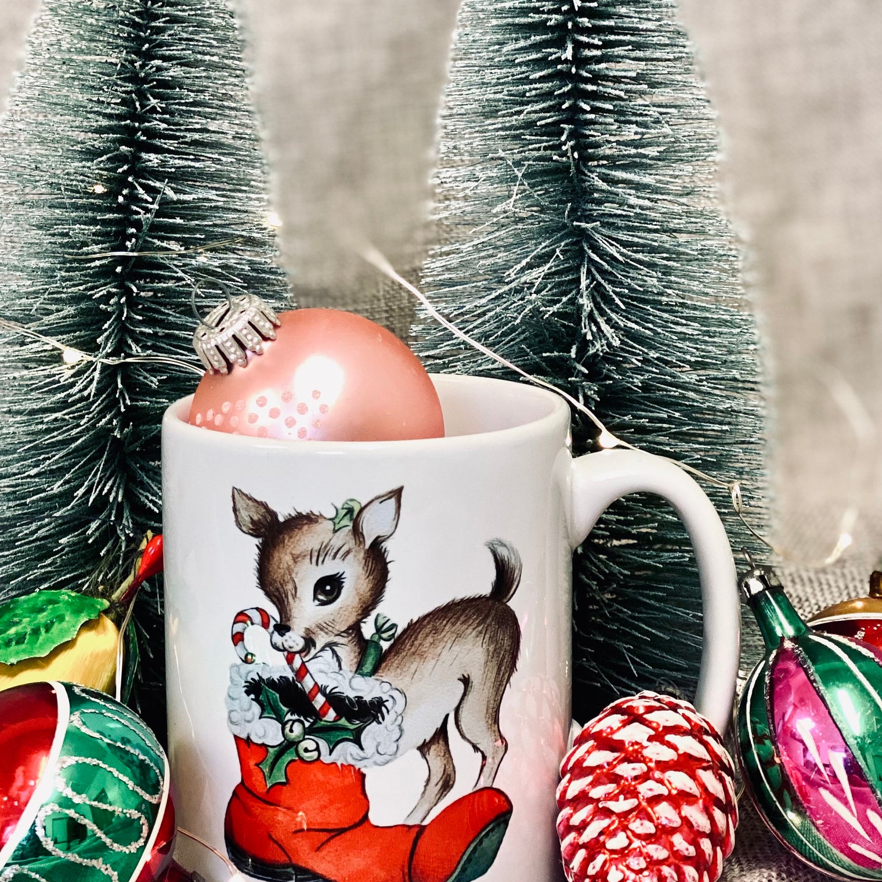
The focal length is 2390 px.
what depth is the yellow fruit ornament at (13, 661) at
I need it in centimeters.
51.0 centimeters from the camera.

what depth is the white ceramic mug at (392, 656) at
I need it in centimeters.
47.6 centimeters from the camera.

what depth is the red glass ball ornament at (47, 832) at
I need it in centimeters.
45.4 centimeters from the camera.

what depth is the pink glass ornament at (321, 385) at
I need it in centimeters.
49.5 centimeters from the camera.

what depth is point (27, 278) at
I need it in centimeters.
55.8 centimeters from the camera.

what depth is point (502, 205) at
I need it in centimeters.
55.8 centimeters from the camera.

